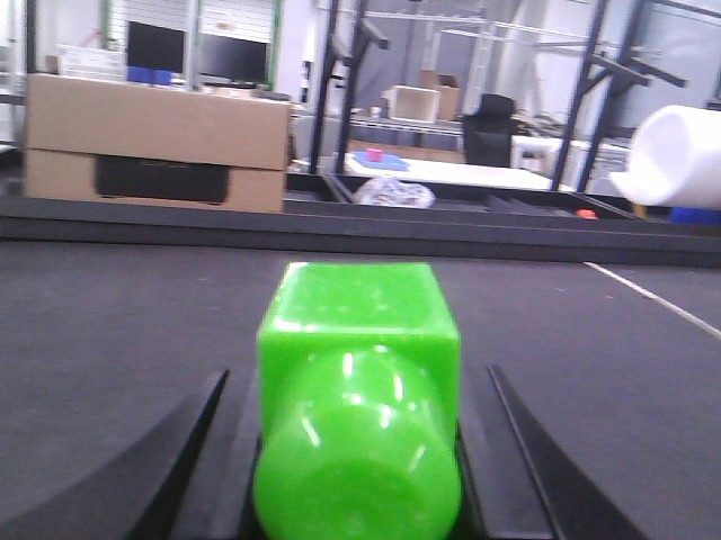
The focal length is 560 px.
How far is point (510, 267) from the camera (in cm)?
117.5
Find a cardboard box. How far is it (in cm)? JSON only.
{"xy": [157, 141], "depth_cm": 99.4}
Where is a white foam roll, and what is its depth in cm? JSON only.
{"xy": [675, 152], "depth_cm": 175.8}
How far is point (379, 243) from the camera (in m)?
1.136
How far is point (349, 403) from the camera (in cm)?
8.4
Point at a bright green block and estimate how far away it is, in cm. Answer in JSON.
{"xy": [357, 339], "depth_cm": 9.5}
